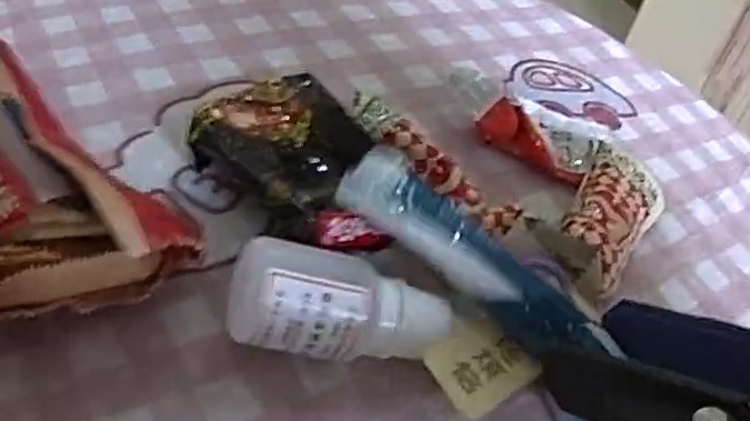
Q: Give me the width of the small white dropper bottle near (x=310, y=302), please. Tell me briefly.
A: Looks like 2.3 centimetres.
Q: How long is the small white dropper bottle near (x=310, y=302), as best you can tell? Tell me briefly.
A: Probably 5.2 centimetres.
